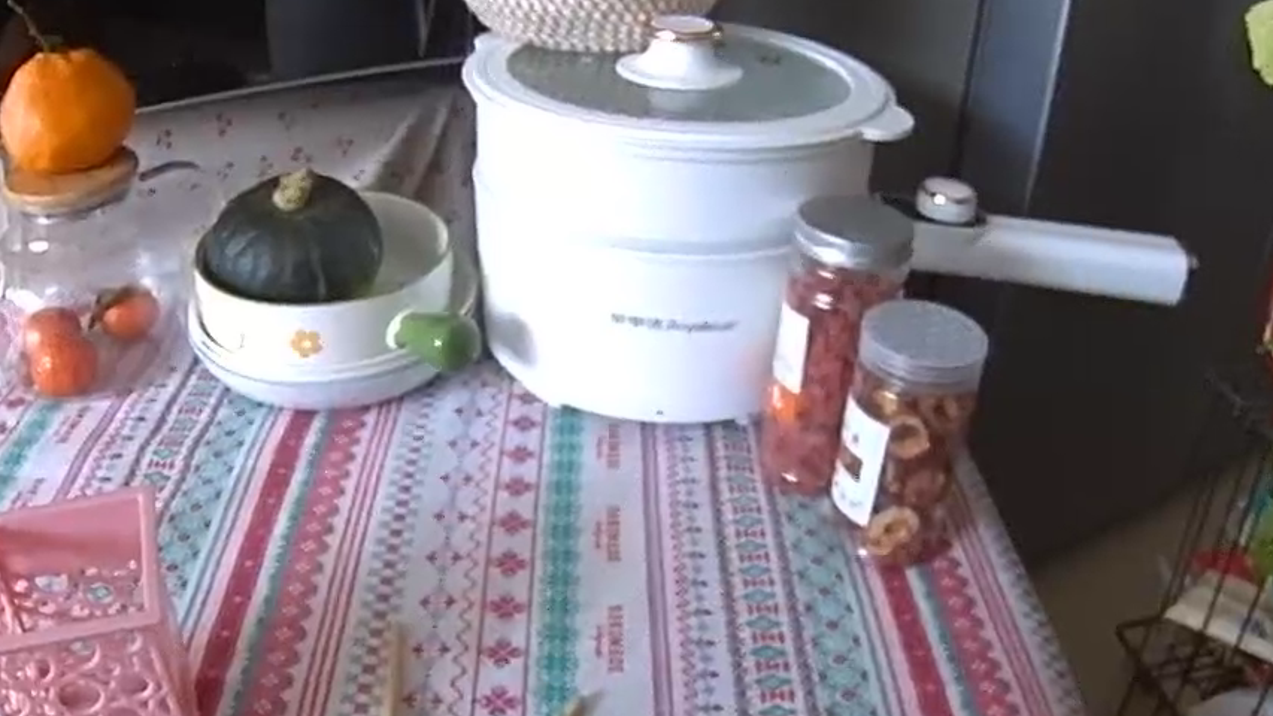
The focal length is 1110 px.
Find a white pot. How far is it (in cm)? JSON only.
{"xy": [642, 191], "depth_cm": 52.8}
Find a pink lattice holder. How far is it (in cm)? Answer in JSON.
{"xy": [69, 642], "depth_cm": 32.0}
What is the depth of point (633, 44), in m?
0.604
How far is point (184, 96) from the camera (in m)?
0.689
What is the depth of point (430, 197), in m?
0.868
